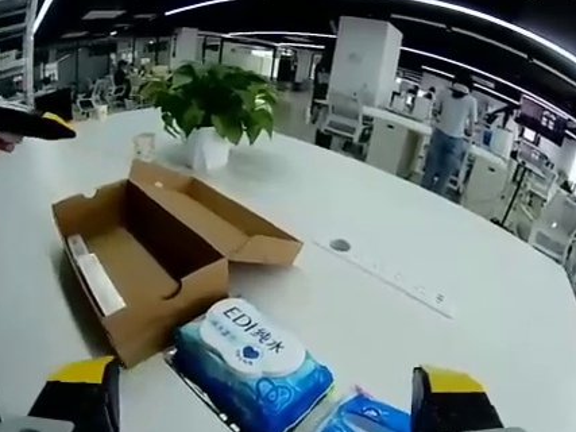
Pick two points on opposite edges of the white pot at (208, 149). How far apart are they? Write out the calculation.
Physical size ~ 11.7 cm
Edges: (186, 149), (228, 149)
Apparent size = 228 - 186 = 42 px
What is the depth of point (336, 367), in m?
0.307
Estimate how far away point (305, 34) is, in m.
4.859
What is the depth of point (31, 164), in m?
0.751
